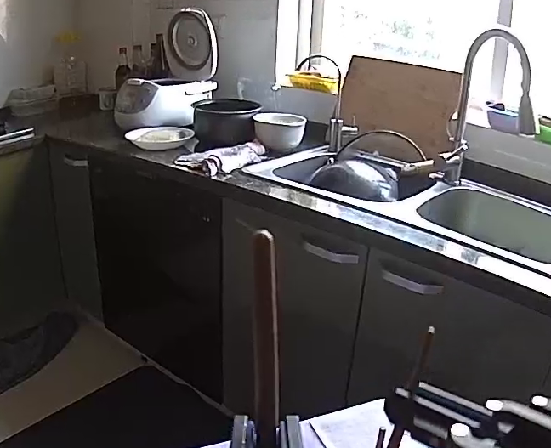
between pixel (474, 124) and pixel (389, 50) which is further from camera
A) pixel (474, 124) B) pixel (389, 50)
B)
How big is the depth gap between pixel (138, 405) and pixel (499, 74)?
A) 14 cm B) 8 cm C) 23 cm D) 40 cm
C)
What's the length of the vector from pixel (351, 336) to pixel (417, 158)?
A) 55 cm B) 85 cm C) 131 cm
A)
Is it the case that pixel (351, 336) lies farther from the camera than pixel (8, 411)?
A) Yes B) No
B)
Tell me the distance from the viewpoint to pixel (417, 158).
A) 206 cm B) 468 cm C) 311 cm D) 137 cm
D)
